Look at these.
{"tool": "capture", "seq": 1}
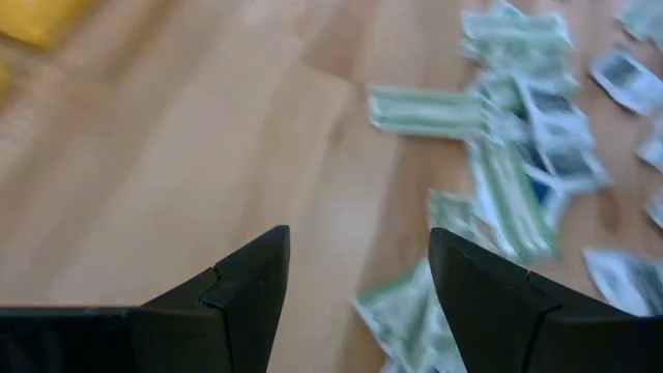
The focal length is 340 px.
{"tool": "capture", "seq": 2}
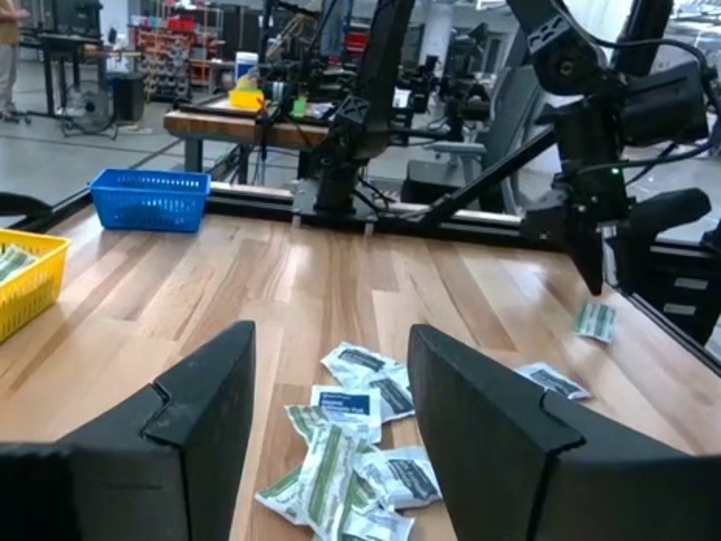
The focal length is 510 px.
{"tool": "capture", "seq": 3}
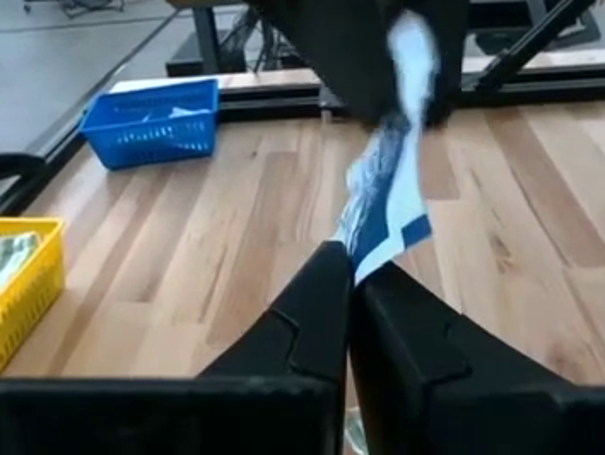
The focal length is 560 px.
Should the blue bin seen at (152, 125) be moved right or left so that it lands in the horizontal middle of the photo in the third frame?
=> right
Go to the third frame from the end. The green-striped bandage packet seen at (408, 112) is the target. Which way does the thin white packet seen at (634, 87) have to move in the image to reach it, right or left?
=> left
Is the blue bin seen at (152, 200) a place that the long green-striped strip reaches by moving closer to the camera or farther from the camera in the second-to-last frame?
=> farther
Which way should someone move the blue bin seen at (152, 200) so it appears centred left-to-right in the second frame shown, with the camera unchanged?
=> right
